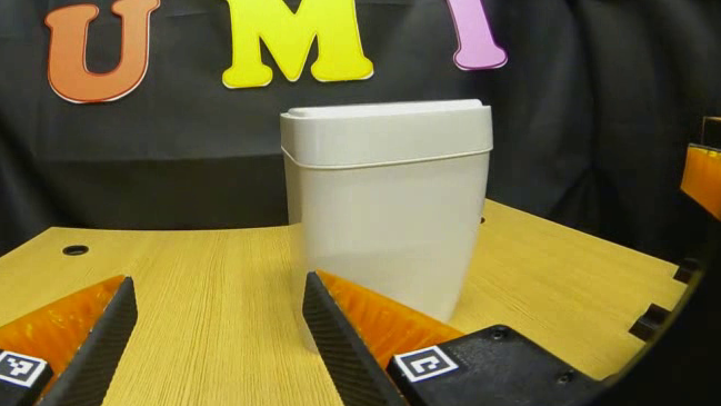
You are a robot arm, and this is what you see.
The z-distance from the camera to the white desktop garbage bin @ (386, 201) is 0.285 meters.
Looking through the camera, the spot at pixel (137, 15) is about 0.554 meters away.
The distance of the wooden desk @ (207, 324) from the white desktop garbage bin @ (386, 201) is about 0.267 meters.
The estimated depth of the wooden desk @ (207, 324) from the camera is 0.374 meters.
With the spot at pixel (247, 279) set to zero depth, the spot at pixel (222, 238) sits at 0.147 meters.
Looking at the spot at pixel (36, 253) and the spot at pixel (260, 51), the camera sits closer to the spot at pixel (36, 253).
